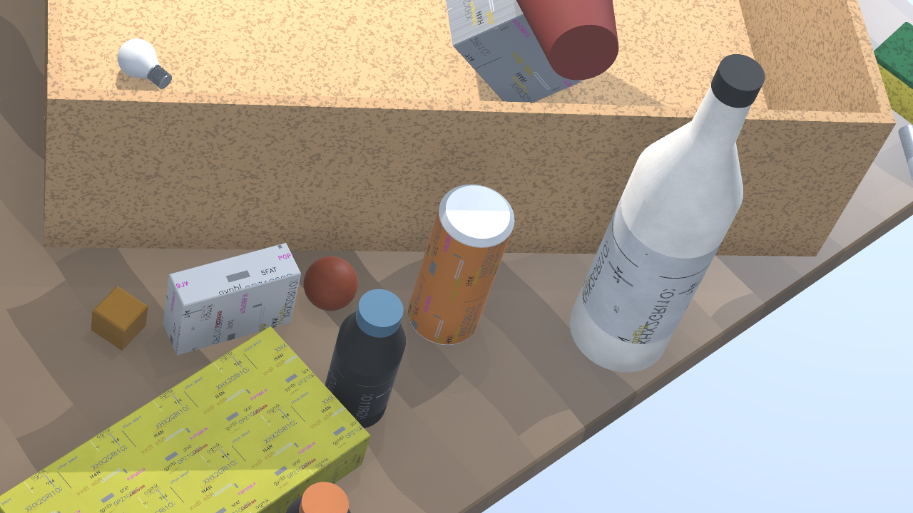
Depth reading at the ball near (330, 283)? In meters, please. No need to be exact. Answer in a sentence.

From the lens, the ball near (330, 283) is about 1.4 m away.

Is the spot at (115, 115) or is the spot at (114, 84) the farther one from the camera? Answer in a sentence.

In terms of distance to the camera, between the spot at (115, 115) and the spot at (114, 84) the larger belongs to the spot at (114, 84).

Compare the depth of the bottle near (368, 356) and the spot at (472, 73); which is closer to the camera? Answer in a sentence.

Between the bottle near (368, 356) and the spot at (472, 73), the lens is nearest to the bottle near (368, 356).

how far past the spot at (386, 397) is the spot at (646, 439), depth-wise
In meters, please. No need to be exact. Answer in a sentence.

How much farther the spot at (646, 439) is than the spot at (386, 397) from the camera: 1.1 m.

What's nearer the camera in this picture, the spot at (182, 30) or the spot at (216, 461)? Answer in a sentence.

Checking the spot at (182, 30) against the spot at (216, 461), the one with less depth is the spot at (216, 461).

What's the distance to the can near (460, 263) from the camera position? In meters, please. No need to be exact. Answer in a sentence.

From the viewpoint of this photo, the can near (460, 263) is 1.3 m away.

